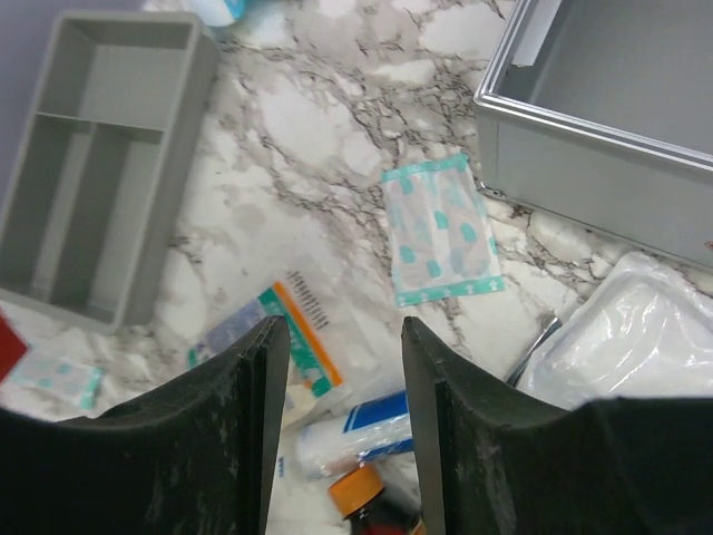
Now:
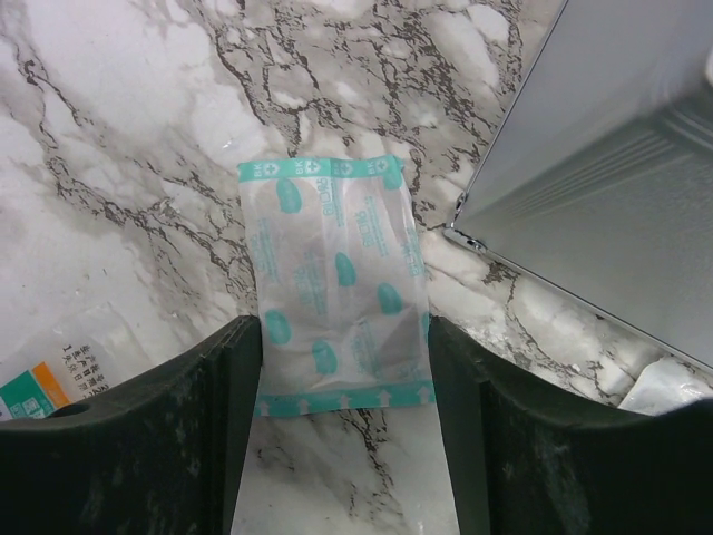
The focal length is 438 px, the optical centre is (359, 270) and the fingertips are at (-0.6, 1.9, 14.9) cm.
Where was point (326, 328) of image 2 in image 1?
[433, 252]
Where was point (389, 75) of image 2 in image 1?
[445, 110]
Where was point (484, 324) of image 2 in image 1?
[512, 242]
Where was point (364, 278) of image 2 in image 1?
[452, 222]
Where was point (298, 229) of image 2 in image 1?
[412, 202]
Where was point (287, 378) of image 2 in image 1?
[414, 281]
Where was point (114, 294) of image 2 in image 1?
[308, 246]
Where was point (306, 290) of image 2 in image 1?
[420, 233]
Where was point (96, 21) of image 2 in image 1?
[293, 112]
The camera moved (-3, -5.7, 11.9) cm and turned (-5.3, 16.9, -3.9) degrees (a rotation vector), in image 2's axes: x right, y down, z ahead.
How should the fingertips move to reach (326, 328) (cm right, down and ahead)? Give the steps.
Match in image 1: (433, 252)
Lens distortion: small
Corrected for the turn = (433, 252) rotated by (5.3, -16.9, 3.9) degrees = (305, 212)
Parallax in y = 212 - 328 = -116 px
Pixels from centre = 212 - 270 = -58 px
Depth = (focal length * move down - pixels from centre * move ahead) / parallax = (438 * (-5.7) - (-58) * 11.9) / (-116) = (-2496.6 - (-690.2)) / (-116) = -1806.4 / (-116) = 15.6 cm
Right of the camera = (x - centre x) * depth / focal length = (326 - 359) * 15.6 / 438 = -1.2 cm
Down from the camera = (y - centre y) * depth / focal length = (328 - 270) * 15.6 / 438 = 2.1 cm
Offset = (right, down, depth) - fingertips = (-1.2, 2.1, 15.6) - (-0.6, 1.9, 14.9) = (-0.6, 0.2, 0.7) cm
Between the fingers? yes
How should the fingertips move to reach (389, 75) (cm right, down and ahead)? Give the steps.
Match in image 1: (445, 110)
Lens distortion: small
Corrected for the turn = (445, 110) rotated by (5.3, -16.9, 3.9) degrees = (328, 68)
Parallax in x = 328 - 389 = -61 px
Pixels from centre = 328 - 359 = -31 px
Depth = (focal length * move right - pixels from centre * move ahead) / parallax = (438 * (-3) - (-31) * 11.9) / (-61) = (-1314 - (-368.9)) / (-61) = -945.1 / (-61) = 15.5 cm
Right of the camera = (x - centre x) * depth / focal length = (389 - 359) * 15.5 / 438 = 1.1 cm
Down from the camera = (y - centre y) * depth / focal length = (75 - 270) * 15.5 / 438 = -6.9 cm
Offset = (right, down, depth) - fingertips = (1.1, -6.9, 15.5) - (-0.6, 1.9, 14.9) = (1.7, -8.8, 0.6) cm
Between the fingers? no
